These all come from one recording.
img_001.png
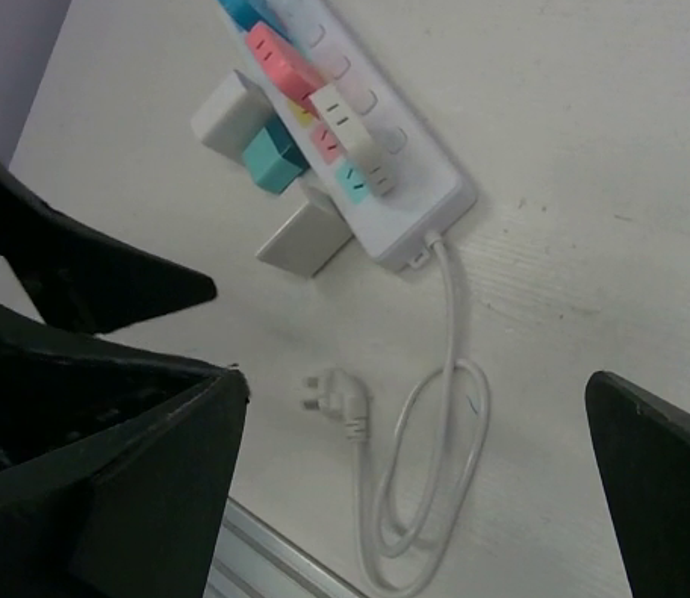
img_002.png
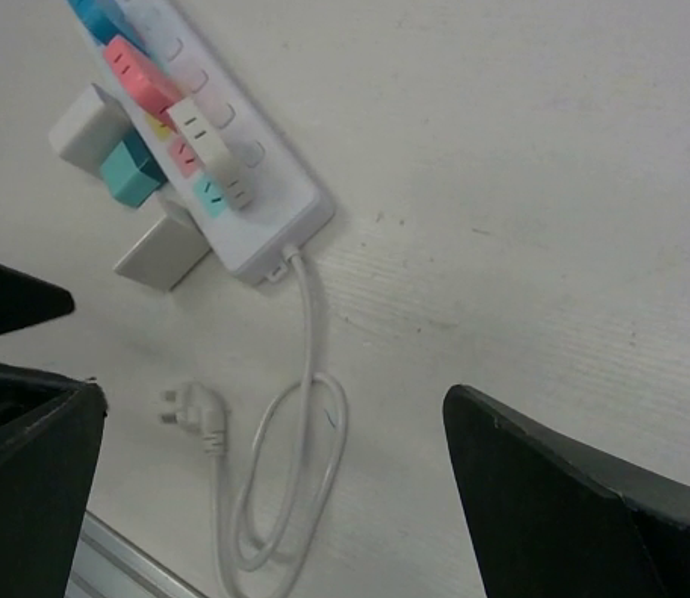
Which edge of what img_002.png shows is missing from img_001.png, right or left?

Right.

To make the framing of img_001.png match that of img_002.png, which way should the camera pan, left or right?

Right.

